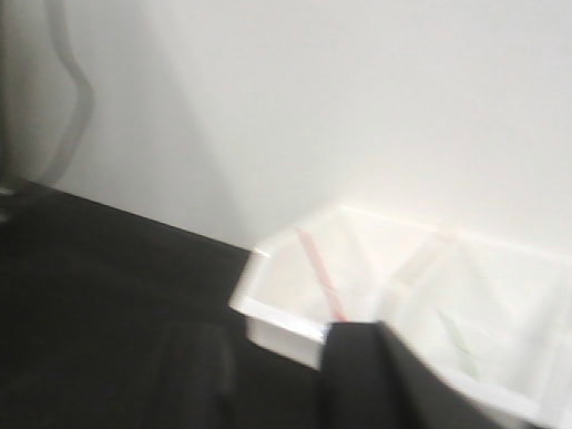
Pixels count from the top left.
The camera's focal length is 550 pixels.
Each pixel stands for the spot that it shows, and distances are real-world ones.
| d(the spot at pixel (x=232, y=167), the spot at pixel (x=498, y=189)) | 387mm |
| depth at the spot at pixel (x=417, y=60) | 651mm |
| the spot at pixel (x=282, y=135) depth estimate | 777mm |
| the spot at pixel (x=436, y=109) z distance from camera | 655mm |
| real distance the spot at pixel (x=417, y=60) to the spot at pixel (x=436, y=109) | 62mm |
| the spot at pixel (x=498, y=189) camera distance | 645mm |
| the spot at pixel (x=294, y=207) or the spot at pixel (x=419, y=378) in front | the spot at pixel (x=419, y=378) |
